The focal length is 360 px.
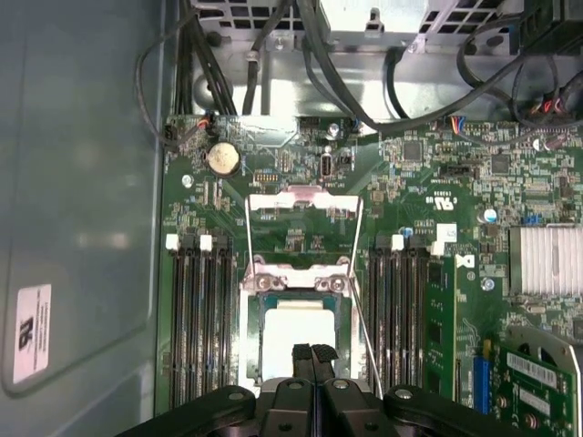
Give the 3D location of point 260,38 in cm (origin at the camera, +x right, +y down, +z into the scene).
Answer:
(-2.0, -12.6, 24.7)

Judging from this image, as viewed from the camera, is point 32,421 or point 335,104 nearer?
point 32,421

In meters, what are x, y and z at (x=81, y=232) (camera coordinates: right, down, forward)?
(-0.086, 0.004, 0.149)

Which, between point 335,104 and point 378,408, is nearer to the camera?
point 378,408

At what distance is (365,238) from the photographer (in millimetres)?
232

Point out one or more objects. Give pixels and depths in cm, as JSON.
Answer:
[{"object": "cpu cover", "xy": [301, 203], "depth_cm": 23.1}, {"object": "thin locking lever", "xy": [366, 338], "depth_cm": 22.6}]

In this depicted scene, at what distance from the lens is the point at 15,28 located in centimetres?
11.1

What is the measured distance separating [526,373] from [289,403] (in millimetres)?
152

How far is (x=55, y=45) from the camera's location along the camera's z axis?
129 mm

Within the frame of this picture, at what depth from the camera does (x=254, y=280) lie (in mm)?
227

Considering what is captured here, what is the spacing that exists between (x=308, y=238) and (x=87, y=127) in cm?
13.6

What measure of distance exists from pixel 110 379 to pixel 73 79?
138 mm

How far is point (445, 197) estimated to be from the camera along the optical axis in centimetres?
23.4

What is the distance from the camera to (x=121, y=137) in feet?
0.60

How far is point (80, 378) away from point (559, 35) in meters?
0.27

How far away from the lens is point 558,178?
0.768 feet

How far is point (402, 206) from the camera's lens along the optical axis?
23.3cm

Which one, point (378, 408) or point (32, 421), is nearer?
point (378, 408)
